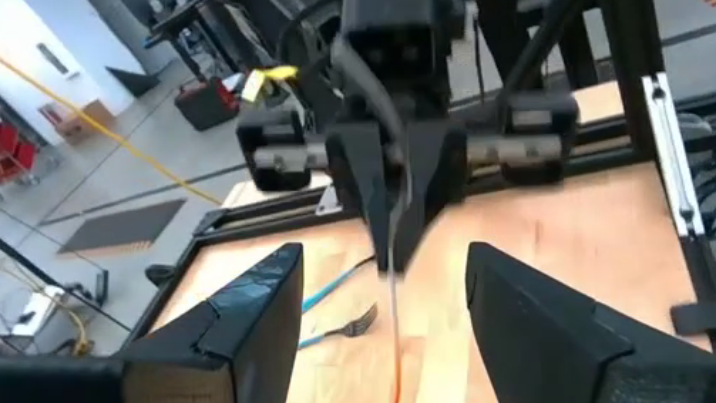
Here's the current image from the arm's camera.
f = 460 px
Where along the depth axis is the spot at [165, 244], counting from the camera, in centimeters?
299.4 cm
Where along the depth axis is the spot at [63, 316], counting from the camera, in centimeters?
282.6 cm
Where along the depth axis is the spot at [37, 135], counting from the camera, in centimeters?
573.1 cm
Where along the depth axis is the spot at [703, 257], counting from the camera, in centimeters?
40.3 cm
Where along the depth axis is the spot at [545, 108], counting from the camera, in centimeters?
23.1 cm
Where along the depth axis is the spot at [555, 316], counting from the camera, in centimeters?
7.1 cm
